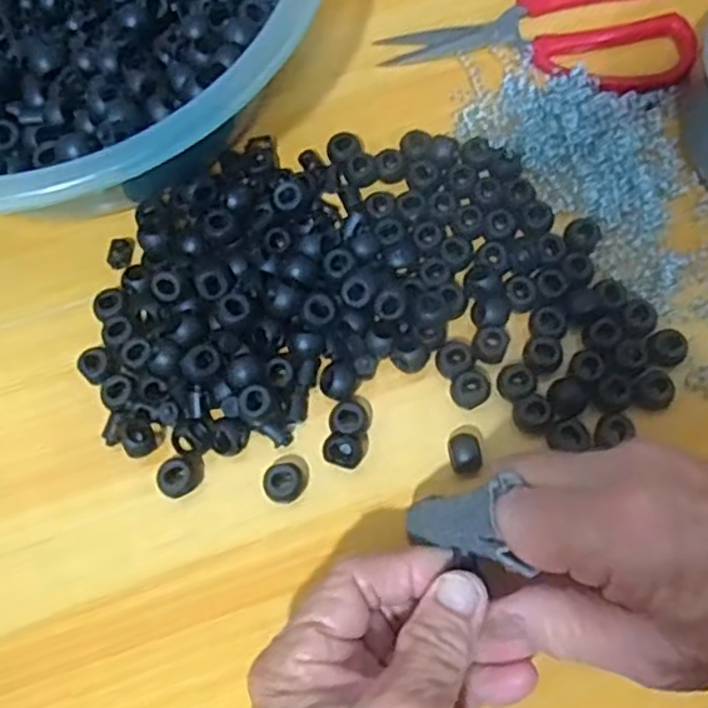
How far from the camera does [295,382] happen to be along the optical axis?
0.345 meters

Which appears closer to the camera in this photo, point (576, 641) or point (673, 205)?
point (576, 641)

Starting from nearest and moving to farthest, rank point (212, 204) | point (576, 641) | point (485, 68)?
point (576, 641) → point (212, 204) → point (485, 68)

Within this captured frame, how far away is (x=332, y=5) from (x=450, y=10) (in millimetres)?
68

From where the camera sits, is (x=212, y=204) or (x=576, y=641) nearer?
(x=576, y=641)

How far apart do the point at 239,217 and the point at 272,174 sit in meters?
0.035

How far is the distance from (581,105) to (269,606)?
28.3 centimetres

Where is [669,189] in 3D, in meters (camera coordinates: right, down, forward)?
(0.158, -0.082, 0.371)

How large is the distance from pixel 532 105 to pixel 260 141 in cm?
14.2

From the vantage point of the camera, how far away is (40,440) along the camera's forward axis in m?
0.347

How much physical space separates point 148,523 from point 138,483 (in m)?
0.018

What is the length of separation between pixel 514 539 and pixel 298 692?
88 mm

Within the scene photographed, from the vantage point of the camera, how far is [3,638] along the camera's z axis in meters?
0.325

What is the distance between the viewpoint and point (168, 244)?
36.2 cm

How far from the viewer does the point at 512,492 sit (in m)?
0.265

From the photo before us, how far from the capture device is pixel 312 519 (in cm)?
33.1

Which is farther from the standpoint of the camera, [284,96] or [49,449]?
[284,96]

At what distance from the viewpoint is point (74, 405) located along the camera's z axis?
1.147 feet

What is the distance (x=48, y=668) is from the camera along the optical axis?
0.320 meters

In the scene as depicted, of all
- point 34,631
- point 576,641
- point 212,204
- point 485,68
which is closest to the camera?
point 576,641

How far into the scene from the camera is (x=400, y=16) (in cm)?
42.2

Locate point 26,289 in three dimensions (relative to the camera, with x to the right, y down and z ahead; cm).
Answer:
(-16.3, -3.2, 37.6)

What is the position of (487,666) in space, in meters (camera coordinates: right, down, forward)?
(0.051, 0.118, 0.287)
